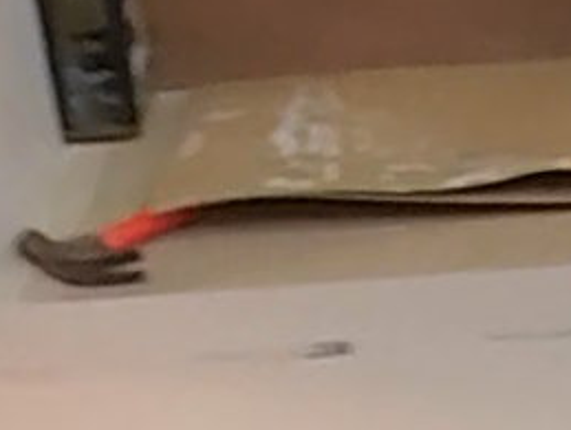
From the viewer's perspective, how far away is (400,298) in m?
1.060

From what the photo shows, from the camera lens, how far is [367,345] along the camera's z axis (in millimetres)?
1005

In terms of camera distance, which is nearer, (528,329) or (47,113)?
(528,329)

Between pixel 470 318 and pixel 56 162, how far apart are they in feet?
1.684

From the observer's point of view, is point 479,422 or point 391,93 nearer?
point 479,422

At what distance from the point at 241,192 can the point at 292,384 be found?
0.812 feet

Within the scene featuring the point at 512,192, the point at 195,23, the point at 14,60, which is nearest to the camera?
the point at 512,192

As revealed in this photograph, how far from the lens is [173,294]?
3.520 ft

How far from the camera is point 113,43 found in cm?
133.4

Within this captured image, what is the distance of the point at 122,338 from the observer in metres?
1.057

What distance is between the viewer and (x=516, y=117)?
4.680 feet

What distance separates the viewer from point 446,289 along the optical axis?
1.051m

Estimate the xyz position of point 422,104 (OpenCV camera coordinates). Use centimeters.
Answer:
(14.6, -11.8, 135.3)

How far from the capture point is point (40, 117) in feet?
4.380

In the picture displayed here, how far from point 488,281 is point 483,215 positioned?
12.7cm

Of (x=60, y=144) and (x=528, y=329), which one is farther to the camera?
(x=60, y=144)

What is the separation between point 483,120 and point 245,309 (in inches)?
17.68

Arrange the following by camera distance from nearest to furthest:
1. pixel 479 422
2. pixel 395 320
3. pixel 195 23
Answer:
pixel 479 422, pixel 395 320, pixel 195 23

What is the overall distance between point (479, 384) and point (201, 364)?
0.220 m

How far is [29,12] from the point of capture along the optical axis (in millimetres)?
1340

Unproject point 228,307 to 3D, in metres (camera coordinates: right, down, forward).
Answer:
(-0.048, 0.078, 1.063)

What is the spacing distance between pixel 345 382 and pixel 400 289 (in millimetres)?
129

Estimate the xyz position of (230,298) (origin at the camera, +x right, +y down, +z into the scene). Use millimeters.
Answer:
(-47, 71, 1071)
